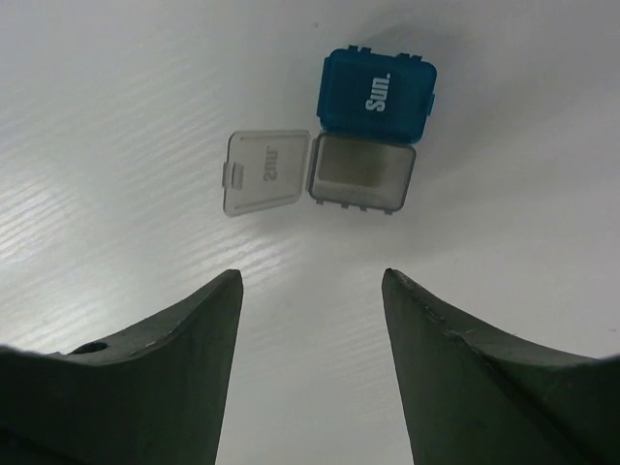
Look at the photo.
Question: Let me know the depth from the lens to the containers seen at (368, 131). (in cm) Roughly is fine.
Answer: 14

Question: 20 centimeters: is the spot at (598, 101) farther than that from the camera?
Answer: no

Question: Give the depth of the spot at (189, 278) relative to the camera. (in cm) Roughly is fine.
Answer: 19

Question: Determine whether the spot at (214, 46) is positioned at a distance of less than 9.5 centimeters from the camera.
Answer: no

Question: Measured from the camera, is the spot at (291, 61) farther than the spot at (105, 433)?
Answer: yes

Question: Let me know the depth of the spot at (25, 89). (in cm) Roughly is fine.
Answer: 16

